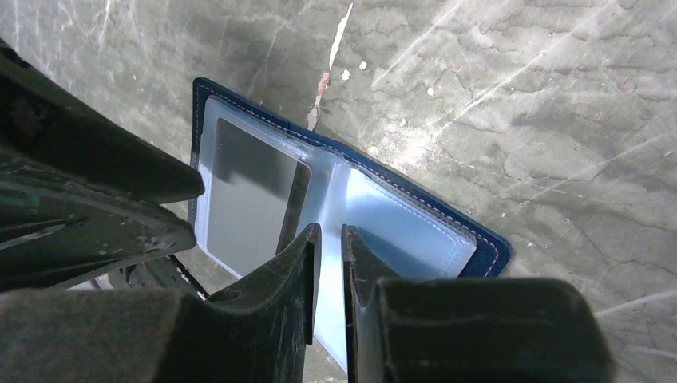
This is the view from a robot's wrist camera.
(1) How long is a straight line from the fingertips to the grained navy cover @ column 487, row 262, in mm? Leave out the unit.
Solution: 63
(2) How long is a straight line from the fingertips to the wallet, in mm? Leave out the unit.
Solution: 34
